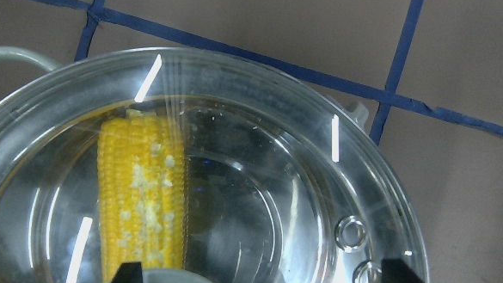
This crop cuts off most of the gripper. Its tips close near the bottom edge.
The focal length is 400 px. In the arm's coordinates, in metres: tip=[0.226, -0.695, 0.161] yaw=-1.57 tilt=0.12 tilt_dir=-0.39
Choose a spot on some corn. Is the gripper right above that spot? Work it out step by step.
Corn: at (140, 149)
Spot straight below the gripper: (239, 207)
Error right in the image ≈ -0.055 m
Error up in the image ≈ 0.047 m
Image right, in the arm's axes = (cos(yaw), sin(yaw)) = (cos(-1.57), sin(-1.57)) = (0.001, -1.000)
Image up, in the arm's axes = (-sin(yaw), cos(yaw)) = (1.000, 0.001)
Move = error right × image right + error up × image up = -0.055 × (0.001, -1.000) + 0.047 × (1.000, 0.001) = (0.047, 0.055) m
New position = tip + move = (0.226, -0.695) + (0.047, 0.055) = (0.273, -0.640) m
Length of the move = √(0.047² + 0.055²) = 0.072 m
Lined up (within 0.02 m)? 0.072 ≥ 0.02, so no
